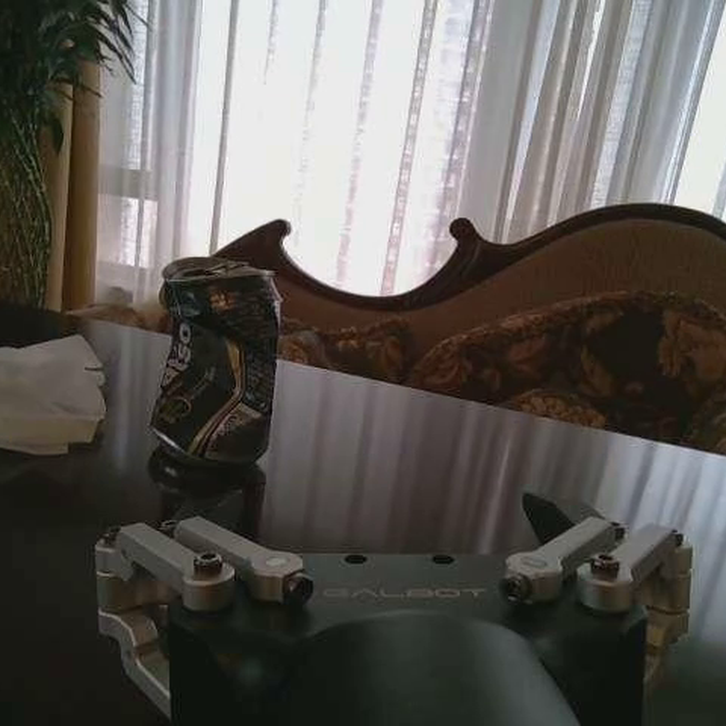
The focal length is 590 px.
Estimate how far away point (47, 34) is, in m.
1.76
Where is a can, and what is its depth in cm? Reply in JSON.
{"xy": [214, 407], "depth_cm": 28.6}
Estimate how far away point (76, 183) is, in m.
2.54
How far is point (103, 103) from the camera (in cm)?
253.6
